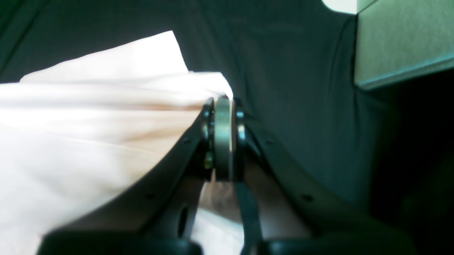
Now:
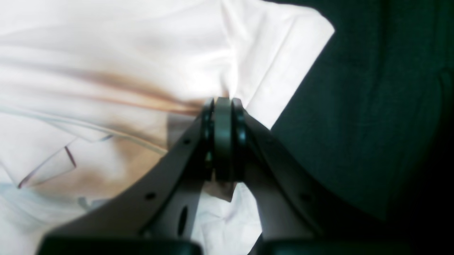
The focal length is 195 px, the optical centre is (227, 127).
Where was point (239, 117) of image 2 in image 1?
on the gripper
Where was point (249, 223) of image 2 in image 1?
out of view
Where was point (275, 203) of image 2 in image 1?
on the gripper
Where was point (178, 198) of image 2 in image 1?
on the gripper
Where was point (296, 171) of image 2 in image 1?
on the gripper
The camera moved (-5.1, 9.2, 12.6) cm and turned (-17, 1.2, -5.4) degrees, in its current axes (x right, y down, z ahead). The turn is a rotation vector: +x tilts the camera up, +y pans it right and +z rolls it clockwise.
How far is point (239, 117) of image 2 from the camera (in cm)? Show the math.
In image 1: it moves with the camera, so can't triangulate
Depth by eye ≈ 9.7 cm
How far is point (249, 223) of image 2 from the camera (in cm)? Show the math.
In image 1: out of view, so can't triangulate
Depth by eye ≈ 16.3 cm
